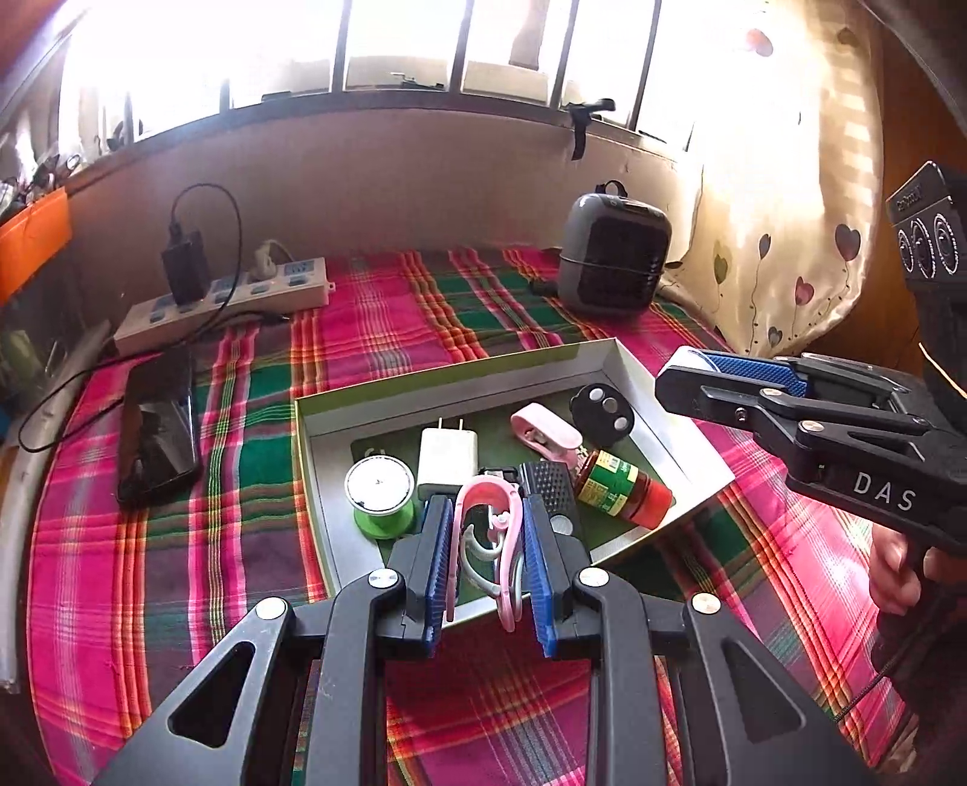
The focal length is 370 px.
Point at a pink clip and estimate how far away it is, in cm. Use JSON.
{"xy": [498, 528], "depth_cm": 10.9}
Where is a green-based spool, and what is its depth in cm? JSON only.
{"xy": [379, 493], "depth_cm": 16.8}
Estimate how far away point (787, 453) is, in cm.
7.8
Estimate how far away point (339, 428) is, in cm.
22.7
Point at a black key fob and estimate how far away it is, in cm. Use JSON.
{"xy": [600, 405], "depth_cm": 25.0}
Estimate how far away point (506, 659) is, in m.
0.149
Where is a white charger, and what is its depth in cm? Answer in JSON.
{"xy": [448, 454], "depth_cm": 20.5}
